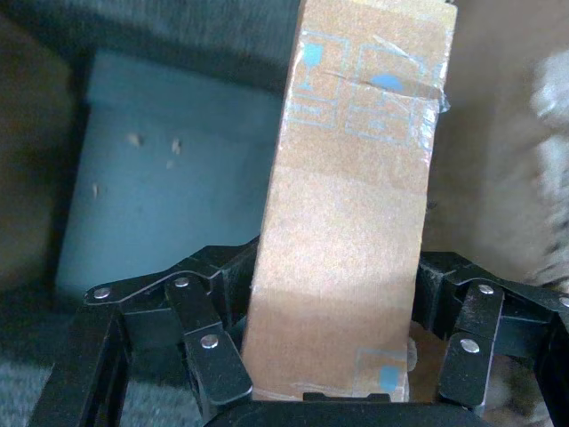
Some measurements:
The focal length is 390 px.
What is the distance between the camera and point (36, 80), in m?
roughly 0.315 m
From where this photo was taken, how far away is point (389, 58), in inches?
roughly 4.8 in
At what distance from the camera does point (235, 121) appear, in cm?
roughly 33.7 cm
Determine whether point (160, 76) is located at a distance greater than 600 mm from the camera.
no
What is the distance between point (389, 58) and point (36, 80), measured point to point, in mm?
roughly 305 mm
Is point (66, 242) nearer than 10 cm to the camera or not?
no
